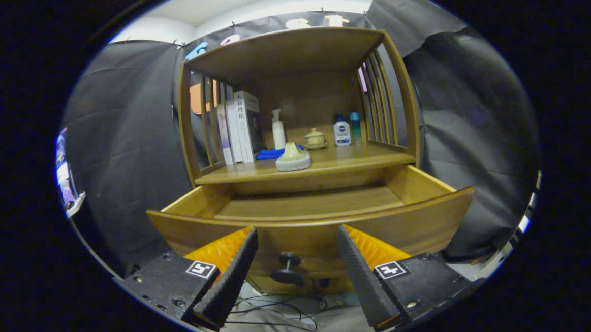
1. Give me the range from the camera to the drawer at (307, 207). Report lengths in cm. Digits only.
39.8
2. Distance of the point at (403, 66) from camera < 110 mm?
No
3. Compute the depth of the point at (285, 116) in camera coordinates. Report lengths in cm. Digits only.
63.7
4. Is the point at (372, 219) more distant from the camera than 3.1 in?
Yes
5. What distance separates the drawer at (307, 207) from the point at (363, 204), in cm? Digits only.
13.8
